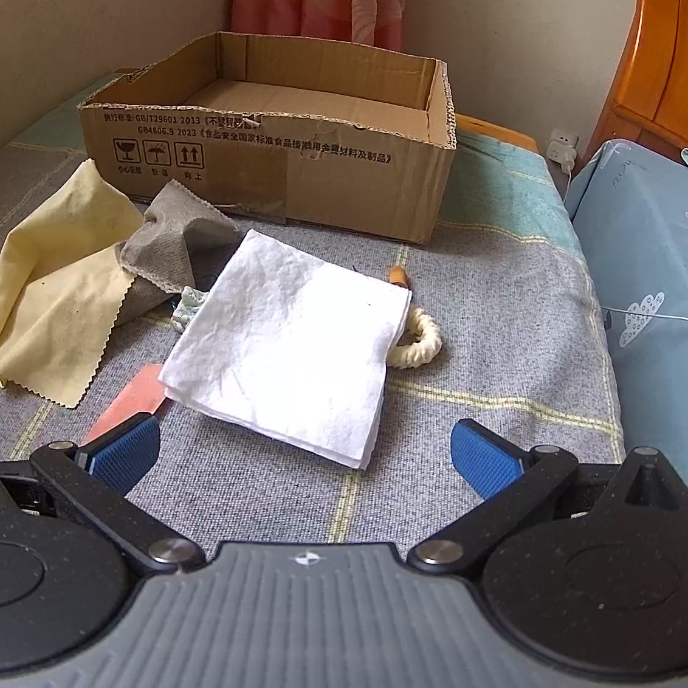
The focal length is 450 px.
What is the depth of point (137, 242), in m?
0.238
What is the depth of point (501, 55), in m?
1.013
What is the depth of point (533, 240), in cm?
31.4
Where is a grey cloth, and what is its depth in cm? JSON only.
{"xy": [173, 244], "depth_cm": 23.2}
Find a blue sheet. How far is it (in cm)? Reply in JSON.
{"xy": [687, 293], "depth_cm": 51.1}
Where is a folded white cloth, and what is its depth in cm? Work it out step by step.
Pixel: (292, 341)
Edges: (199, 310), (384, 382)
Apparent size = √((384 − 199)² + (382 − 310)²) = 199 px
Real size ≈ 9.1 cm
Depth = focal length × real size ÷ apparent size = 450 × 9.1 ÷ 199 = 20.6 cm
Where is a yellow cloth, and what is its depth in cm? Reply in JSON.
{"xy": [58, 287], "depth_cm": 22.7}
